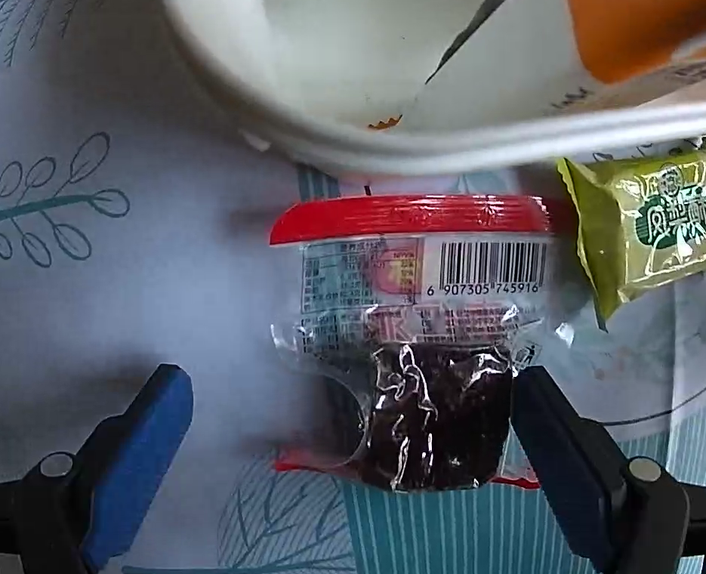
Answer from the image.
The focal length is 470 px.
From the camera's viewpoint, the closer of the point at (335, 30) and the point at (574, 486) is the point at (574, 486).
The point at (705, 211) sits 103 mm from the camera.
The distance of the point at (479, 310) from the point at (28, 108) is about 141 mm.
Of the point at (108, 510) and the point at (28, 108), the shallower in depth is the point at (108, 510).
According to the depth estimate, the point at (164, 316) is 115 mm from the camera.
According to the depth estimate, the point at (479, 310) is 113 mm from the camera.
